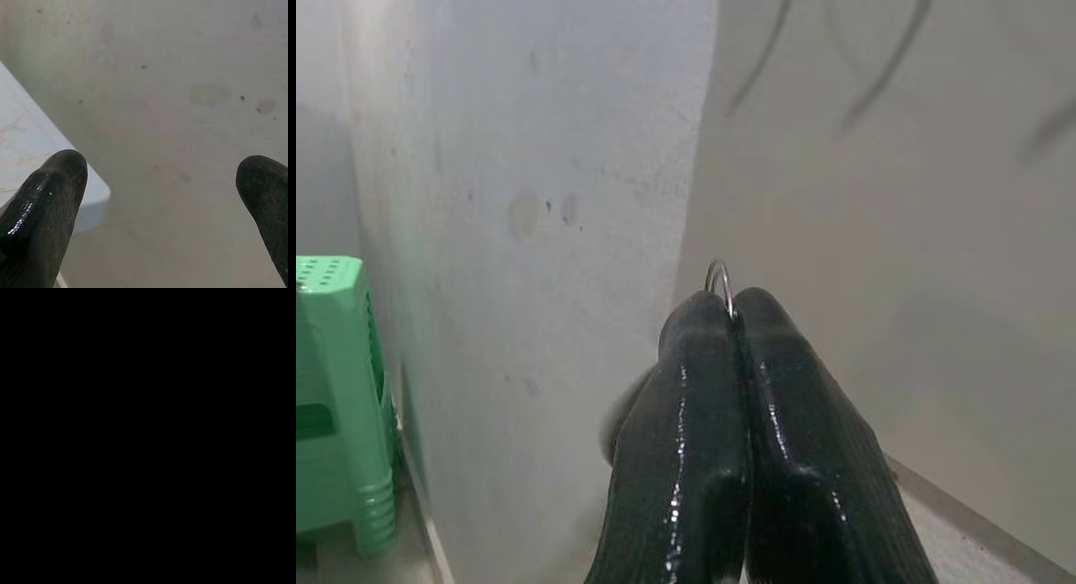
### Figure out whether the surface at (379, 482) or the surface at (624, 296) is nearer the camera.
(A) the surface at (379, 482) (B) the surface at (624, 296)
B

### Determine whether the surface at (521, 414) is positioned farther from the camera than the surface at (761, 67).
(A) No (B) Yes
B

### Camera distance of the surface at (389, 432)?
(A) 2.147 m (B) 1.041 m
B

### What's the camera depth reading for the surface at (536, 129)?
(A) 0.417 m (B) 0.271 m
A

